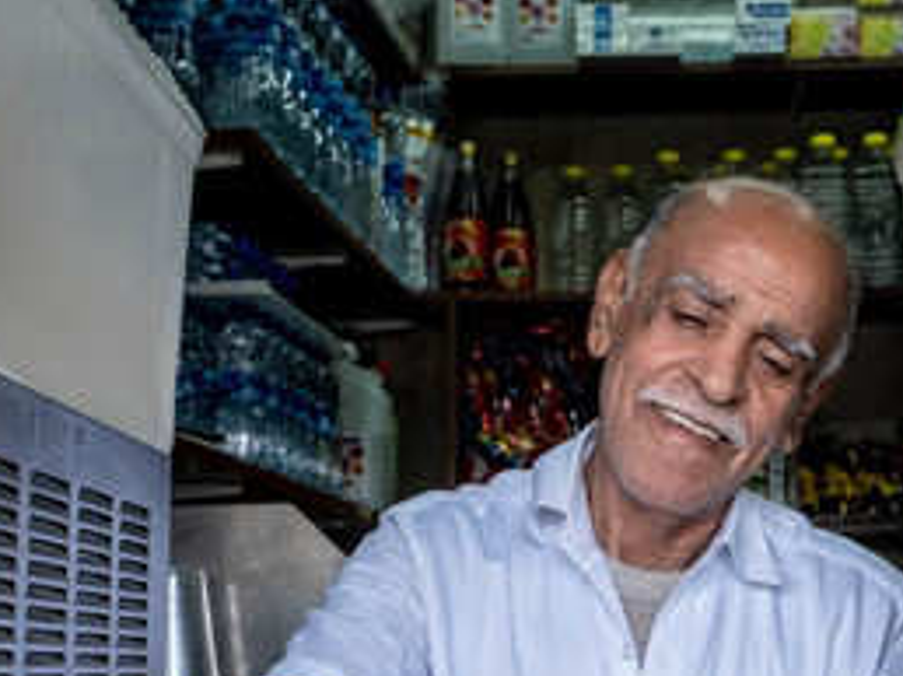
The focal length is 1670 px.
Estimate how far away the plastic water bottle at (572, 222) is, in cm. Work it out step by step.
Edge pixels: (580, 166), (573, 294)
Actual size ≈ 32.9 cm
Size in pixels = √((580 - 573)² + (294 - 166)²) = 128 px
Distance = focal length × actual size / size in pixels = 1670 × 32.9 / 128 = 429.2 cm
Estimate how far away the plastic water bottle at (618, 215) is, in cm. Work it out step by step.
Edge pixels: (630, 166), (602, 265)
Actual size ≈ 26.2 cm
Size in pixels = √((630 - 602)² + (265 - 166)²) = 103 px
Distance = focal length × actual size / size in pixels = 1670 × 26.2 / 103 = 424.8 cm
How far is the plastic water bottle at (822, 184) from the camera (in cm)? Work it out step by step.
Edge pixels: (831, 131), (841, 237)
Actual size ≈ 25.6 cm
Size in pixels = √((841 - 831)² + (237 - 131)²) = 106 px
Distance = focal length × actual size / size in pixels = 1670 × 25.6 / 106 = 403.3 cm
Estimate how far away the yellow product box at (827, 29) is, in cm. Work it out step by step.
Edge pixels: (787, 32), (858, 32)
Actual size ≈ 16.9 cm
Size in pixels = 858 - 787 = 71 px
Distance = focal length × actual size / size in pixels = 1670 × 16.9 / 71 = 397.5 cm
